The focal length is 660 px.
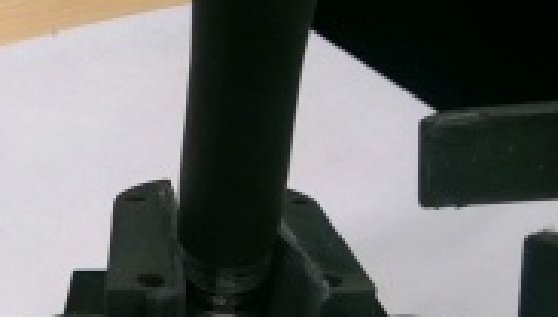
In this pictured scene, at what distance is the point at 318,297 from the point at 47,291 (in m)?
0.22

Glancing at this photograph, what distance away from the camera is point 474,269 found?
0.37 metres

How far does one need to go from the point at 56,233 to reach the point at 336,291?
244 mm

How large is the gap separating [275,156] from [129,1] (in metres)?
0.49

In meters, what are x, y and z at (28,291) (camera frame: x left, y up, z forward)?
(0.107, -0.056, 0.267)

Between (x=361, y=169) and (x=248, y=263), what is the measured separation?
0.33 m

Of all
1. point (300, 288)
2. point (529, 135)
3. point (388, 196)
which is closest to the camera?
point (300, 288)

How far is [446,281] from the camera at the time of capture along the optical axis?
1.162ft

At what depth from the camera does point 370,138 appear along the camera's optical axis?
1.450 feet

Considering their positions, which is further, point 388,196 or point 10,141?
point 388,196

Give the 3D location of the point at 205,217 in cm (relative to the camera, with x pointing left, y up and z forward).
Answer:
(1.0, -0.8, 8.8)

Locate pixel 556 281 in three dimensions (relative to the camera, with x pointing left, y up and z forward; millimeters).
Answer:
(-37, -17, 96)

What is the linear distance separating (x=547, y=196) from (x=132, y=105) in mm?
271

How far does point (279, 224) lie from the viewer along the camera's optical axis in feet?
0.30

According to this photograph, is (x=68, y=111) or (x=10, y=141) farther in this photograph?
(x=68, y=111)

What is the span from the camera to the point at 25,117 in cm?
35.6

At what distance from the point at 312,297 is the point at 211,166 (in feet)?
0.07

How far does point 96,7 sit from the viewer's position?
0.52 metres

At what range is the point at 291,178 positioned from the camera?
38.4 cm

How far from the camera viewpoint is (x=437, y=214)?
1.306 feet

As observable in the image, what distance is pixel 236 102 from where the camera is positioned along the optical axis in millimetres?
81

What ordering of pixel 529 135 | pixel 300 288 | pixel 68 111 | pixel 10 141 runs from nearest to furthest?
pixel 300 288 → pixel 529 135 → pixel 10 141 → pixel 68 111

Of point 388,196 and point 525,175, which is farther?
point 388,196
